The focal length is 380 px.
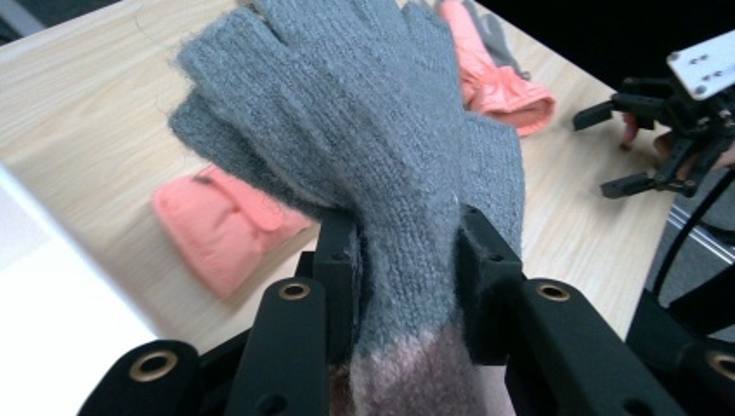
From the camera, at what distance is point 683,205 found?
1.213m

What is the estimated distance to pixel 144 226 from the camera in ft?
0.966

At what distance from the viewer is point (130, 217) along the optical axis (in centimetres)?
29.6

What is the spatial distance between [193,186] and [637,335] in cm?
48.9

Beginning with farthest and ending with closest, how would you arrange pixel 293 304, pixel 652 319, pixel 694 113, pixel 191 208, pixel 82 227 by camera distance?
pixel 652 319, pixel 694 113, pixel 82 227, pixel 191 208, pixel 293 304

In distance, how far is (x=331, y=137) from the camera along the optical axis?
0.089m

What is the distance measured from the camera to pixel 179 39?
39.4 cm

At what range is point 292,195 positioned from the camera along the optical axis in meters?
0.102

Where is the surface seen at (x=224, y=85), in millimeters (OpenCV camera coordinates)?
(-34, -29, 90)

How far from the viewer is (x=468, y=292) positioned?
0.270 feet

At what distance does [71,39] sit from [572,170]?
533 mm

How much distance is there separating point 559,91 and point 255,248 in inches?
16.54

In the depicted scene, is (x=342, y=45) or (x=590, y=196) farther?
(x=590, y=196)

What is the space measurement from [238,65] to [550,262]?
0.338m

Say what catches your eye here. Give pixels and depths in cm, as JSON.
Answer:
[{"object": "grey glove", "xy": [373, 148], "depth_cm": 8.8}]

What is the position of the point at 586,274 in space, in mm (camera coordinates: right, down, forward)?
(205, 62, 351)

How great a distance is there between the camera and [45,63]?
34.8 cm

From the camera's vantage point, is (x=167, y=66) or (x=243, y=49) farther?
(x=167, y=66)
